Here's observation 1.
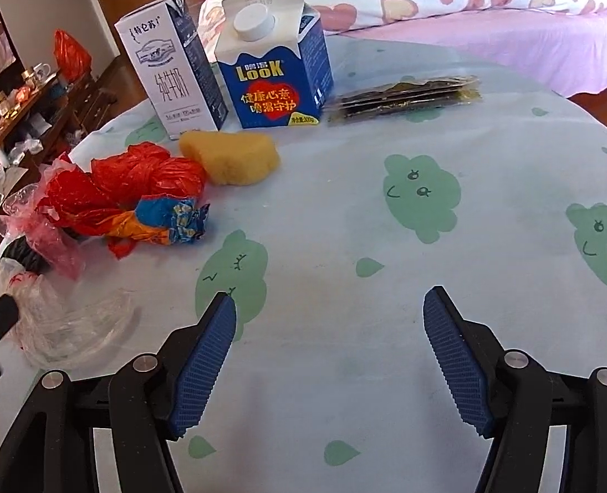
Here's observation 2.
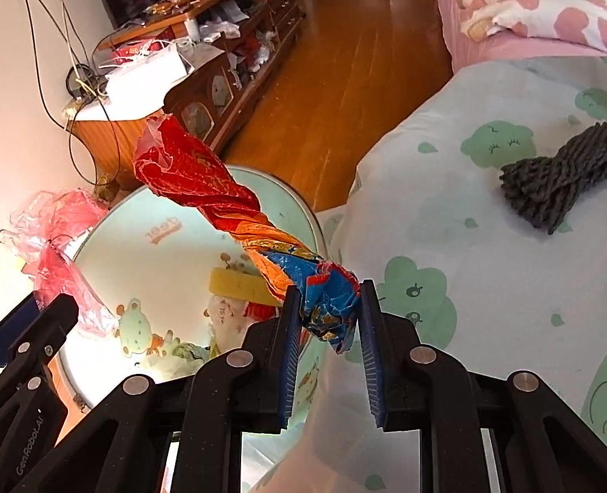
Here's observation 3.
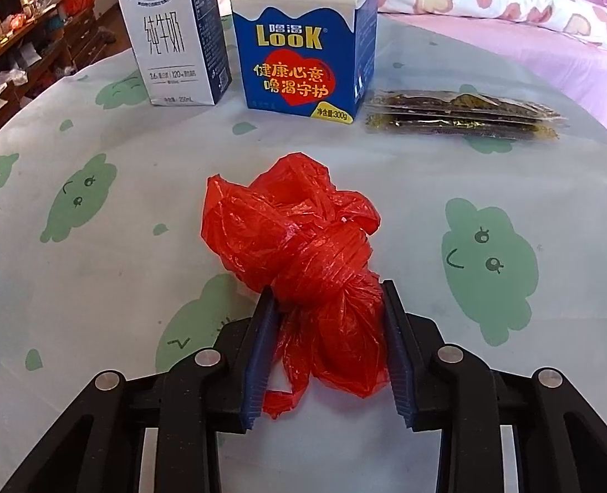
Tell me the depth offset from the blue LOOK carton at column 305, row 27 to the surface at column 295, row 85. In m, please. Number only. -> 0.031
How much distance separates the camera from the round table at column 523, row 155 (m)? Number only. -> 0.162
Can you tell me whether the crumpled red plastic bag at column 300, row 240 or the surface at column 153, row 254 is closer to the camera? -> crumpled red plastic bag at column 300, row 240
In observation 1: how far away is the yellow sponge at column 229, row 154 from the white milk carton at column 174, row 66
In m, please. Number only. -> 0.109
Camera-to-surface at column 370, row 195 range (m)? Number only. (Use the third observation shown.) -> 0.159
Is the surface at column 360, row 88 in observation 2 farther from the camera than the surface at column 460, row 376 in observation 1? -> yes
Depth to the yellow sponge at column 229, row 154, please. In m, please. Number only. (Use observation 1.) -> 0.217
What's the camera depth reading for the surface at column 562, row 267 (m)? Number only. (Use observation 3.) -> 0.124
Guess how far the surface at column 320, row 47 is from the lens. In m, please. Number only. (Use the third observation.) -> 0.160
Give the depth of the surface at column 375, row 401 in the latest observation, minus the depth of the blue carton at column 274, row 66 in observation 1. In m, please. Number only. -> -0.125
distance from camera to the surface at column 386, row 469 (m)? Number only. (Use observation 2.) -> 0.121
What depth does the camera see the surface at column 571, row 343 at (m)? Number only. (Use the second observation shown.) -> 0.130
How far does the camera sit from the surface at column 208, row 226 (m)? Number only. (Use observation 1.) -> 0.219
